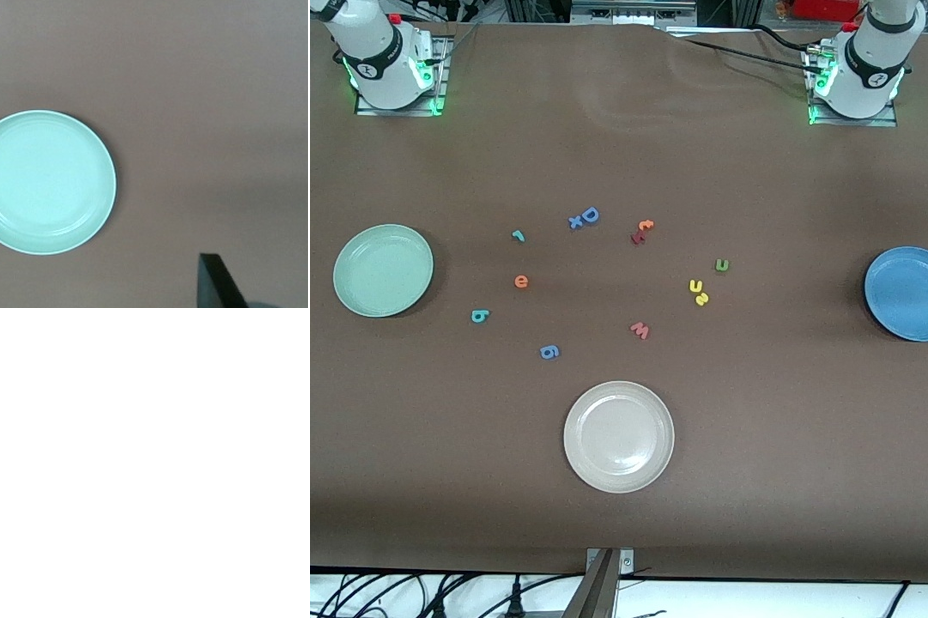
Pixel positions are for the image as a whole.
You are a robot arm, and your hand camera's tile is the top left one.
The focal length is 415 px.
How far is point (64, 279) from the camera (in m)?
0.592
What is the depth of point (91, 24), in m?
0.538
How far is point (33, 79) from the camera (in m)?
0.550
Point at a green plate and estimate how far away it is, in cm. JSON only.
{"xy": [40, 183], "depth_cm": 56.7}
